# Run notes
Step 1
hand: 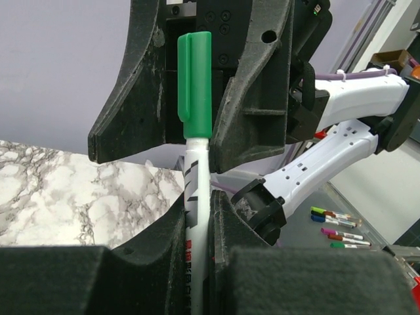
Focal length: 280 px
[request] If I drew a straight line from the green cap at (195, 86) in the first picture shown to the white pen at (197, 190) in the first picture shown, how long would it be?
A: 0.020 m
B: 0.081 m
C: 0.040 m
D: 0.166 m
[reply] C: 0.040 m
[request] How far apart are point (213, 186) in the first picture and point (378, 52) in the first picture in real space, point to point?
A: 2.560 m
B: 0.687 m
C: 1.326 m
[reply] A: 2.560 m
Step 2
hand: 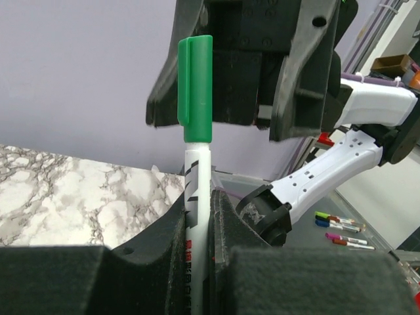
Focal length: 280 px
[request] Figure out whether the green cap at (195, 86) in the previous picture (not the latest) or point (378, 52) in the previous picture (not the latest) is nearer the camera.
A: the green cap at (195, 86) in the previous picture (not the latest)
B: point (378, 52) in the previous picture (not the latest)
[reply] A: the green cap at (195, 86) in the previous picture (not the latest)
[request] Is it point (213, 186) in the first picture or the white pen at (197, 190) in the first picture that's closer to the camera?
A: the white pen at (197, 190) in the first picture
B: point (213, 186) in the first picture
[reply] A: the white pen at (197, 190) in the first picture
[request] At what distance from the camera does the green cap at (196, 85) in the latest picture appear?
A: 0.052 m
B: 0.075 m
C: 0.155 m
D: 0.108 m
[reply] D: 0.108 m
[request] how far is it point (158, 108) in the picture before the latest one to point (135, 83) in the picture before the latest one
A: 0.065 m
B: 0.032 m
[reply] B: 0.032 m
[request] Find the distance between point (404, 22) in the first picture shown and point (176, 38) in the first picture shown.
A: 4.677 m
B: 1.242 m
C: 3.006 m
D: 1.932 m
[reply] C: 3.006 m
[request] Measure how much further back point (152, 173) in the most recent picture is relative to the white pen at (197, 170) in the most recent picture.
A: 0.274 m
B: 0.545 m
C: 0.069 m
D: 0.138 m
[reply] B: 0.545 m
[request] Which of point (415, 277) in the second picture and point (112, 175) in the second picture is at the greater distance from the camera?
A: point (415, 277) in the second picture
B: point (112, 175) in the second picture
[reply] A: point (415, 277) in the second picture
